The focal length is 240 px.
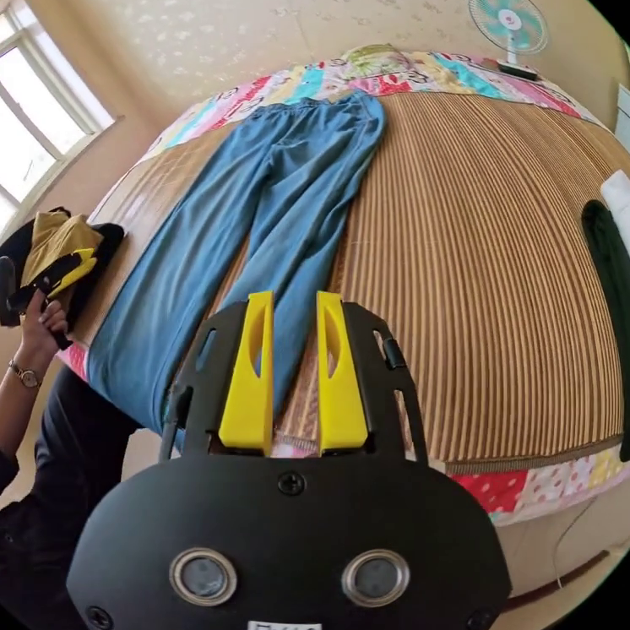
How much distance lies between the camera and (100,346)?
302 millimetres

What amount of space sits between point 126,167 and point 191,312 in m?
1.60

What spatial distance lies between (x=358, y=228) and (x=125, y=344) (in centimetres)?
36.3

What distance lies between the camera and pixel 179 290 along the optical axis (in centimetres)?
29.1

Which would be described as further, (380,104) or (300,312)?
(380,104)

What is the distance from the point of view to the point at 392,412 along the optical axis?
0.228ft

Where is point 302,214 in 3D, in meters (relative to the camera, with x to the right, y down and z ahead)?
(-0.014, -0.131, 0.291)

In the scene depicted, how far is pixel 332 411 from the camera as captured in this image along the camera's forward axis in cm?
6.9

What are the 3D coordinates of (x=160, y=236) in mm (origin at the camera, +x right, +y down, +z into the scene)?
(-296, -149, 377)

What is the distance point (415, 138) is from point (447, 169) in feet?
0.35

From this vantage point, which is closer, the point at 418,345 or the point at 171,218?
the point at 418,345

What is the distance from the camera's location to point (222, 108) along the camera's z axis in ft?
2.45

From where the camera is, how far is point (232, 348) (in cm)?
8.3

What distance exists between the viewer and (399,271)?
23.7 cm

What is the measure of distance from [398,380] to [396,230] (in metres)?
0.23

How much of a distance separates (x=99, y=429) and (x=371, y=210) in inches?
24.20

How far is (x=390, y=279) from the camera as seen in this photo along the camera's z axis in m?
0.24

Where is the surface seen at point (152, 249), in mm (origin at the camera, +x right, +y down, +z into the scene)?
(-305, -122, 369)

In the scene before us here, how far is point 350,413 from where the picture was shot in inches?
2.71

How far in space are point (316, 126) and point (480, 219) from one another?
39.6 centimetres
